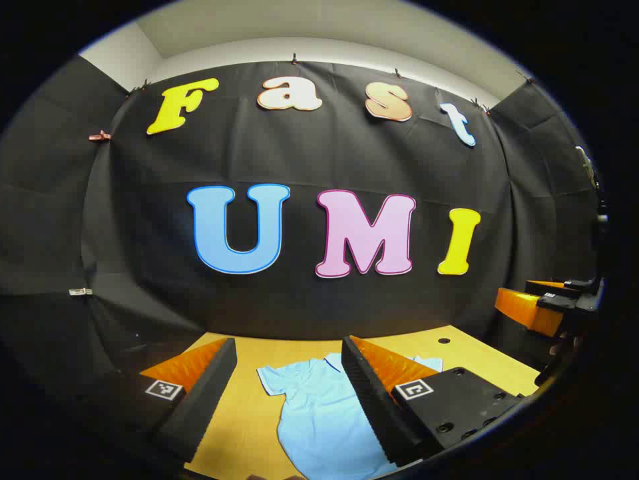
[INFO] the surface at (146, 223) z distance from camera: 58.1 centimeters
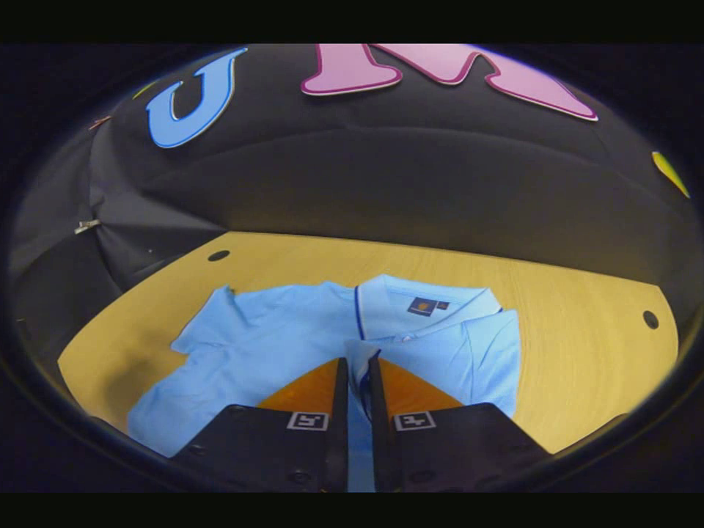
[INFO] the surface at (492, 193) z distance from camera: 24.9 centimeters
